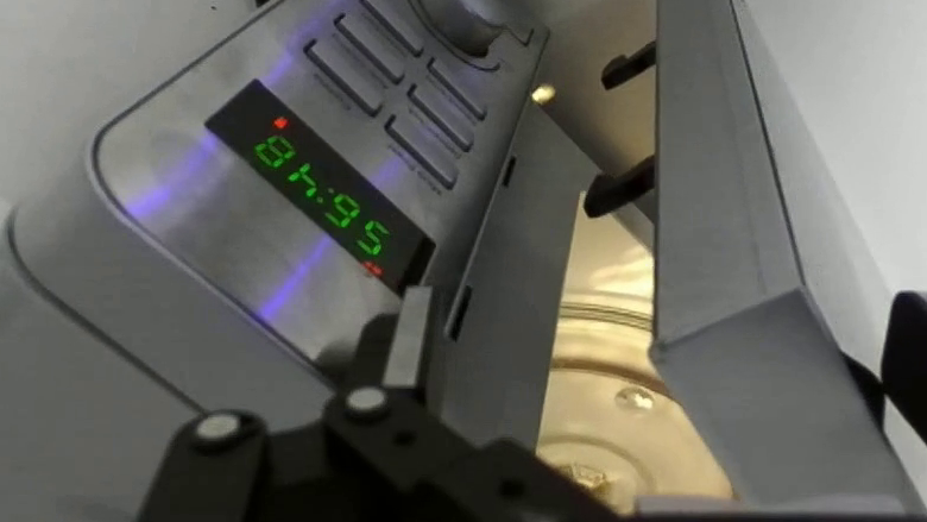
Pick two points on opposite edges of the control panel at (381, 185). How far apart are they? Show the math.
Physical size ~ 7.8 cm
Edge pixels: (255, 17), (455, 284)
Size in the image = sqrt((455 - 255)**2 + (284 - 17)**2) = 334 px
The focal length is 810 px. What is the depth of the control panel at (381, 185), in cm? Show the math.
Distance = focal length * physical size / size in the image = 810 * 7.8 / 334 = 18.9 cm
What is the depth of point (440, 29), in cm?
26.5
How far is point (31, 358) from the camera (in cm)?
15.2
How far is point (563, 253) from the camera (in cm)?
30.7
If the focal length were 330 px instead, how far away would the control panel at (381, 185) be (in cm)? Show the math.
Distance = focal length * physical size / size in the image = 330 * 7.8 / 334 = 7.7 cm
